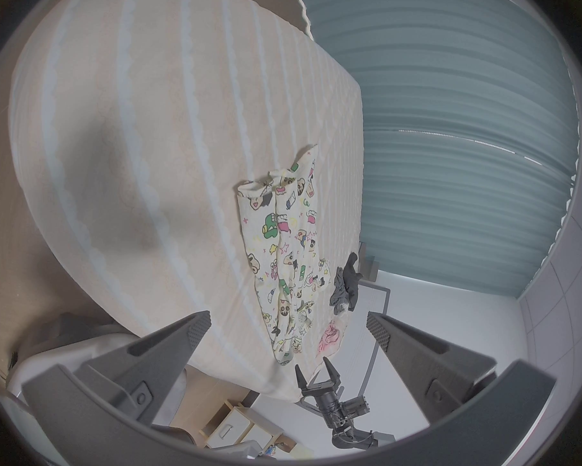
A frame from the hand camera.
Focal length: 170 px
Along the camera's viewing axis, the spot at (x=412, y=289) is 1709 millimeters out.
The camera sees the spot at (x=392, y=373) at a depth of 1052 millimeters.
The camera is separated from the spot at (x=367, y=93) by 1053 millimeters.
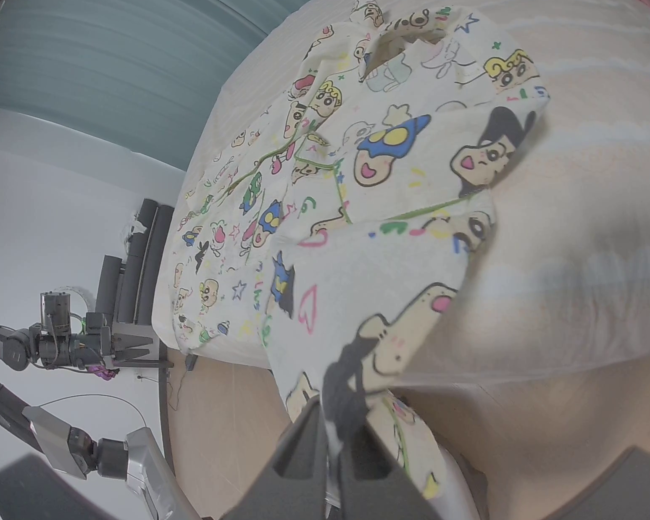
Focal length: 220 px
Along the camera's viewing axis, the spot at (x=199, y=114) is 1553 millimeters out.
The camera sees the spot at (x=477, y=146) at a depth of 92 millimeters.
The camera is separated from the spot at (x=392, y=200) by 127 millimeters.
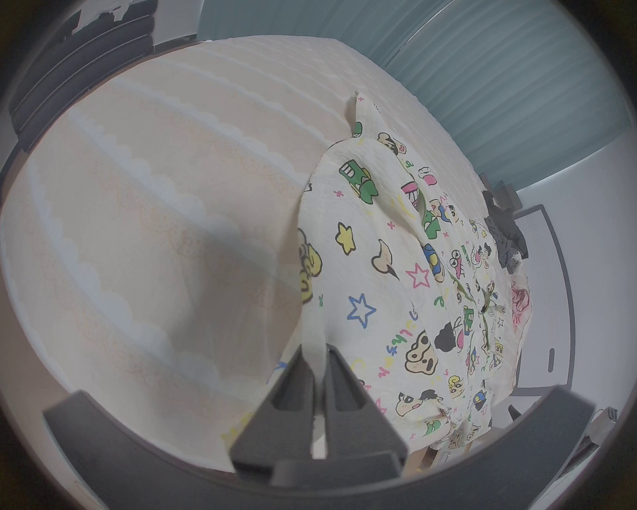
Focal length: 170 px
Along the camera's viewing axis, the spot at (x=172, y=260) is 82 millimeters out.
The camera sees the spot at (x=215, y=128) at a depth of 117 millimeters.
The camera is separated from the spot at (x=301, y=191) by 138 millimeters.
